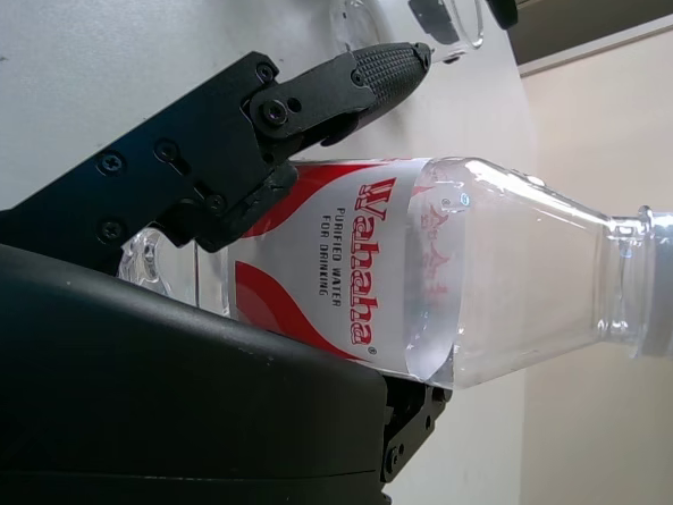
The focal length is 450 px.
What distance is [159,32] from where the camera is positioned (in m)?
0.20

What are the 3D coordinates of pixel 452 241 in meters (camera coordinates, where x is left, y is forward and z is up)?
(-0.023, 0.088, 0.002)

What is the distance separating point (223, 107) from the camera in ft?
0.27

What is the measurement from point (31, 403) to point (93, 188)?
0.114 feet

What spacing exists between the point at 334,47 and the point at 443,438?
0.34 metres

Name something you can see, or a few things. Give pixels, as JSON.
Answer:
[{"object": "clear plastic bottle", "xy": [438, 270]}, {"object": "clear cup", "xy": [421, 14]}]

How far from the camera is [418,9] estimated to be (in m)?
0.28

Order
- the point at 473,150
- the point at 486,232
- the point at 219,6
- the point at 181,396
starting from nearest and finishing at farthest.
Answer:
the point at 181,396, the point at 486,232, the point at 219,6, the point at 473,150

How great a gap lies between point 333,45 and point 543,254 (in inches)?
10.32

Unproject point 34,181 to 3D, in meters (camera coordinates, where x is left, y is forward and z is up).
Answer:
(0.100, 0.152, 0.024)

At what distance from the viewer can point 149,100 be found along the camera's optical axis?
7.51 inches

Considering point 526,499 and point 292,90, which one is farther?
point 526,499

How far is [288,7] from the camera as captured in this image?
26.9 cm

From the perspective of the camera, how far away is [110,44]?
7.05 inches

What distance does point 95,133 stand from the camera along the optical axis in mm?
170

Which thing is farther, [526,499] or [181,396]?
[526,499]

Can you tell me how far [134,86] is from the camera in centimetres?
18.6

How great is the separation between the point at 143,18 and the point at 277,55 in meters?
0.09
